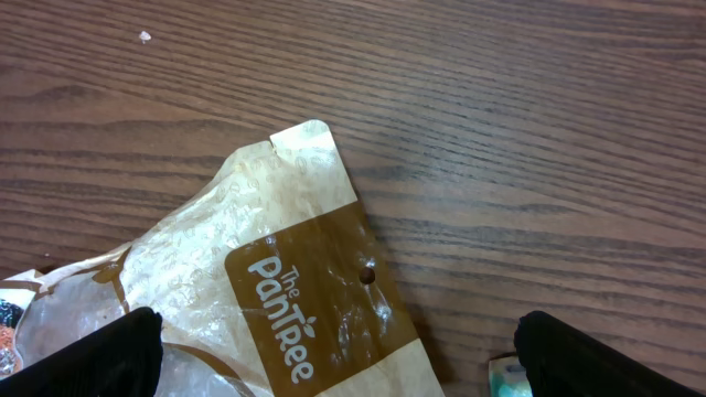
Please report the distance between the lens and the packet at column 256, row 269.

15.2 centimeters

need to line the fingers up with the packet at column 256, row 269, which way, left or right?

left

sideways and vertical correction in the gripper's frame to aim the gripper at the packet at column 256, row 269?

4.0 centimeters left, 2.0 centimeters down

